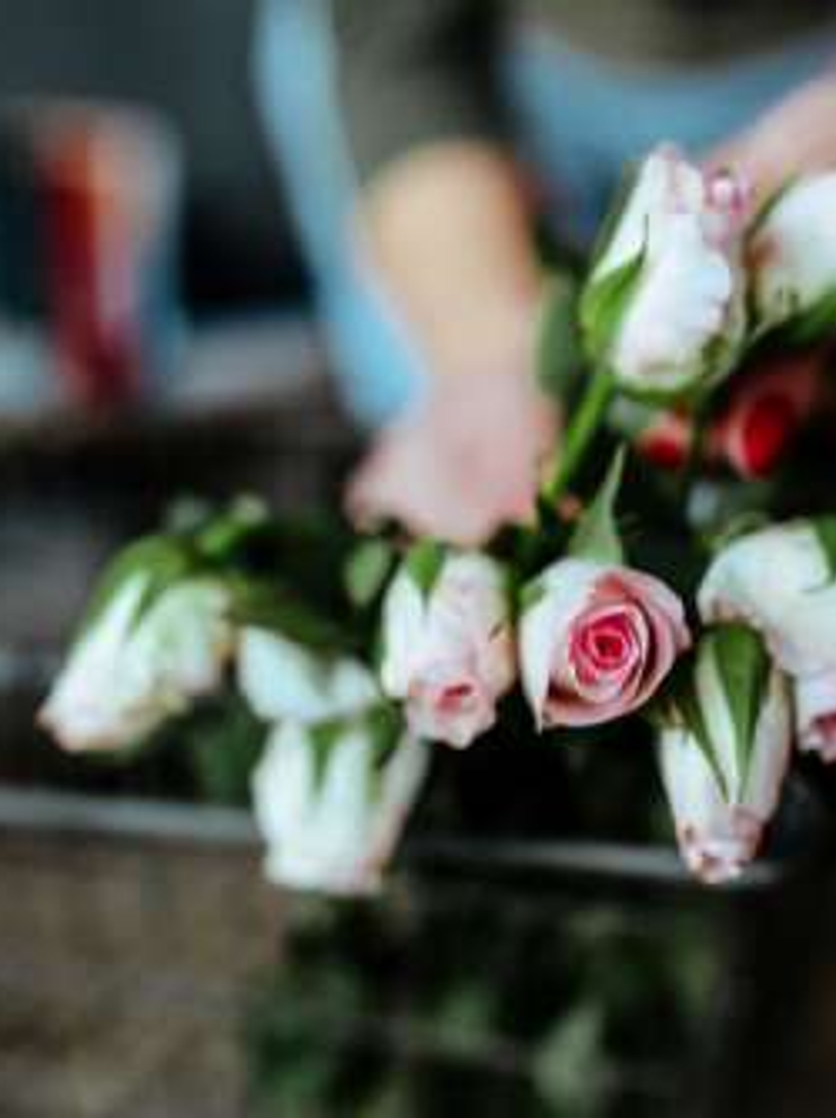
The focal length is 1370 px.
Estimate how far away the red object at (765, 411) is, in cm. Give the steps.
Endpoints: (812, 358), (742, 476)
Actual size ≈ 3.3 cm
Size in the image = √((812 - 742)² + (476 - 358)²) = 137 px
Depth = focal length × actual size / size in the image = 1370 × 3.3 / 137 = 33.0 cm
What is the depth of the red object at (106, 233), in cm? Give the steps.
Endpoints: (100, 101), (134, 400)
Actual size ≈ 28.1 cm
Size in the image = √((134 - 100)² + (400 - 101)²) = 301 px
Depth = focal length × actual size / size in the image = 1370 × 28.1 / 301 = 127.9 cm
